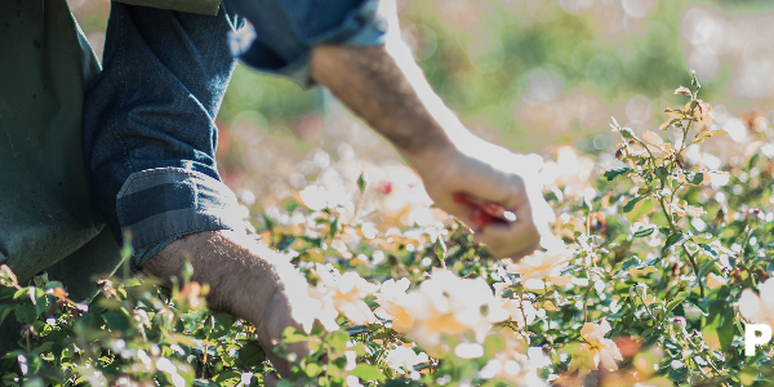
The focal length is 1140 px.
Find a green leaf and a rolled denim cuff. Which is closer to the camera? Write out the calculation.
Green leaf: at (719, 325), depth ≈ 97.9 cm
Rolled denim cuff: at (172, 208), depth ≈ 117.6 cm
Compare the depths: 97.9 < 117.6
Closer: green leaf
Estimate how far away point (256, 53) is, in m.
1.010
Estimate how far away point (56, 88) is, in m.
1.268
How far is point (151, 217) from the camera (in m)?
1.180
